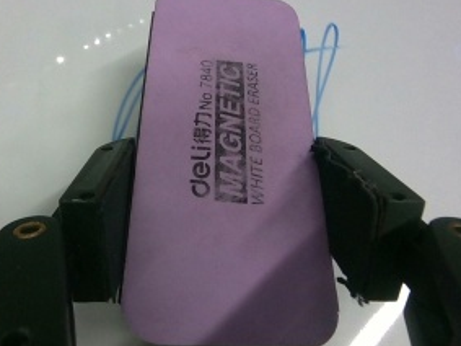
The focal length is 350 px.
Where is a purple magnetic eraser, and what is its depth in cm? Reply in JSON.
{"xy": [230, 278], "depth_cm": 7.4}
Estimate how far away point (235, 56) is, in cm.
9.8
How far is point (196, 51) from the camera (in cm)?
9.8
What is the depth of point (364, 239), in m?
0.067
